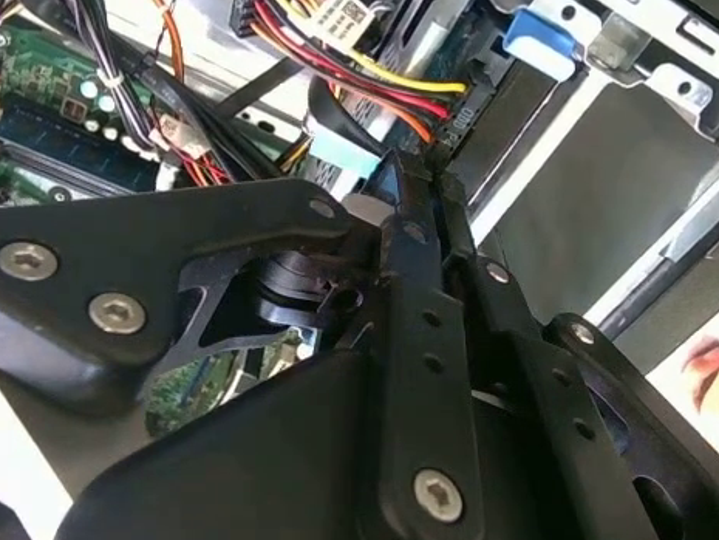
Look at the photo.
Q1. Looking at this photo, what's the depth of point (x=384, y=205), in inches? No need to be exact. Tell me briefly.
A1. The distance from the camera to point (x=384, y=205) is 5 inches.

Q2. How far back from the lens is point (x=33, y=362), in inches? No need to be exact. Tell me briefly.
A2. Point (x=33, y=362) is at a depth of 3 inches.

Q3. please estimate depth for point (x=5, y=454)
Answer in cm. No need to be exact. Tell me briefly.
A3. Point (x=5, y=454) appears at a camera distance of 7 centimetres.

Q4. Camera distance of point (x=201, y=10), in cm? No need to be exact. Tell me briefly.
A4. The distance from the camera to point (x=201, y=10) is 28 centimetres.

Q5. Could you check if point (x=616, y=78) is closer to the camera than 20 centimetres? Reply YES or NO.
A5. YES.

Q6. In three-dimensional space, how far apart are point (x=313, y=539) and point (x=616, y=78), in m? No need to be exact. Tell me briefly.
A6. From point (x=313, y=539) to point (x=616, y=78) it is 0.13 metres.

